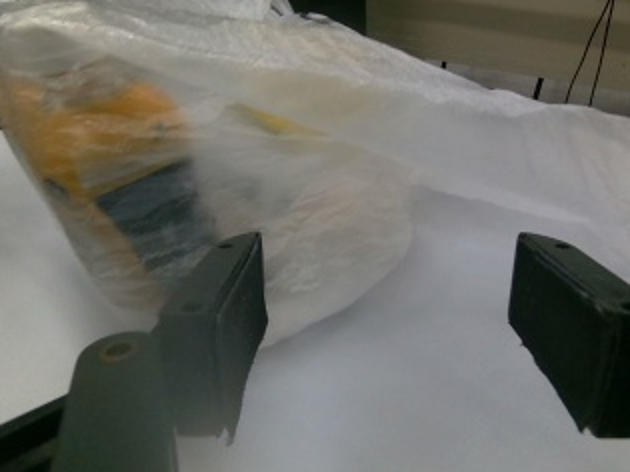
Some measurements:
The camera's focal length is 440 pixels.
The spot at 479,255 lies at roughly 262 millimeters from the camera.
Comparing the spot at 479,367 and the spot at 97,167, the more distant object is the spot at 479,367.
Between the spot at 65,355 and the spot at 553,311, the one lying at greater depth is the spot at 65,355.
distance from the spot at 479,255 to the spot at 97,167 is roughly 209 millimeters
